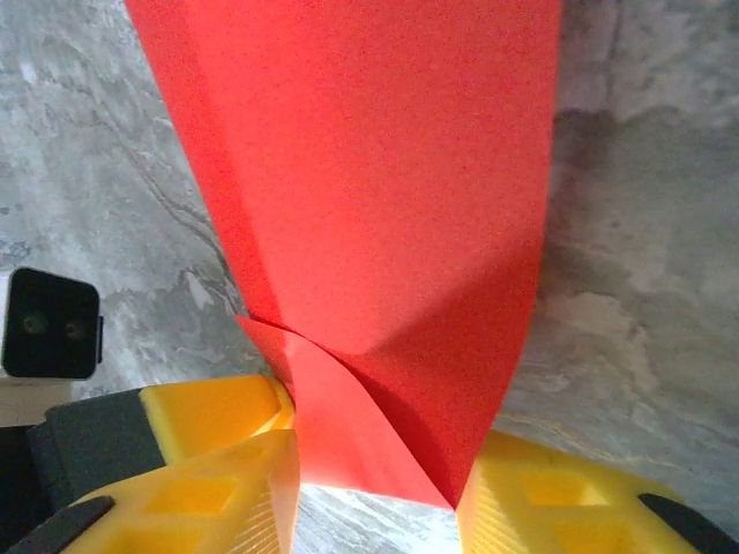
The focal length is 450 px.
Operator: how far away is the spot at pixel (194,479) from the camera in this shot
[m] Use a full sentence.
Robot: The z-distance from the camera to the spot at pixel (194,479) is 0.071m.
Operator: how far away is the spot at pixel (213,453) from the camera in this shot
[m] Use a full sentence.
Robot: The z-distance from the camera to the spot at pixel (213,453) is 0.078m.
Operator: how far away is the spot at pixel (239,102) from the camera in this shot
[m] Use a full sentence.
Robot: The z-distance from the camera to the spot at pixel (239,102) is 0.095m.
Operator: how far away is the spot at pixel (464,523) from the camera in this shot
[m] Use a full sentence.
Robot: The z-distance from the camera to the spot at pixel (464,523) is 0.084m.
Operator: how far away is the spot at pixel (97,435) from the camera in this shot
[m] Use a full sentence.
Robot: The z-distance from the camera to the spot at pixel (97,435) is 0.133m.
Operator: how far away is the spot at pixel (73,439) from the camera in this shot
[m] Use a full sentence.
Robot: The z-distance from the camera to the spot at pixel (73,439) is 0.135m.
